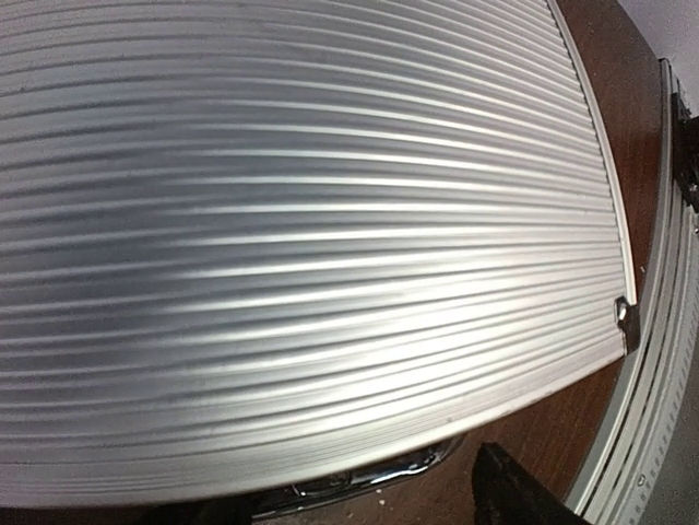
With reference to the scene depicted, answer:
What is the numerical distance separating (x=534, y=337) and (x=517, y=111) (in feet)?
0.188

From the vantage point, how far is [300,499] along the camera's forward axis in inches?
4.30

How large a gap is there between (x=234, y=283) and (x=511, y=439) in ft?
0.509

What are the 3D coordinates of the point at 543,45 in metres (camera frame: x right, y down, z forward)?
(0.062, -0.076, 0.096)

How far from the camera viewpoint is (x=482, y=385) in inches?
2.72

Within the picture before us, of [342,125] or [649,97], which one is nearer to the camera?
[342,125]

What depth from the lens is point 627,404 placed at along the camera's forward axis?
199mm

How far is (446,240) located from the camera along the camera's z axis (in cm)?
6.8

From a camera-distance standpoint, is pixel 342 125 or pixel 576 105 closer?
pixel 342 125

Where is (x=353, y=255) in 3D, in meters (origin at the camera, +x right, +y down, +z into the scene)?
(-0.001, -0.003, 0.060)

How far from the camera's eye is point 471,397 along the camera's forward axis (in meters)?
0.067

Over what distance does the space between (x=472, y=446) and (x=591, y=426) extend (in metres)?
0.101

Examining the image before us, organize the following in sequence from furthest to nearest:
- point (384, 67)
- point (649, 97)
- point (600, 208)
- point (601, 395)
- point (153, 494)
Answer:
point (649, 97) > point (601, 395) > point (600, 208) > point (384, 67) > point (153, 494)

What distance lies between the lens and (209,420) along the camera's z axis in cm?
4.8

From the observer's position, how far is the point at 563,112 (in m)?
0.094

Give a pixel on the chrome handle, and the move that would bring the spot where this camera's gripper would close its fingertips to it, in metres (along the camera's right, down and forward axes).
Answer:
(366, 485), offset (0.002, 0.024, 0.027)

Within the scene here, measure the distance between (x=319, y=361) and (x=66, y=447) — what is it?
42 millimetres

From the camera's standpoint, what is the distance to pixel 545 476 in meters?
0.160
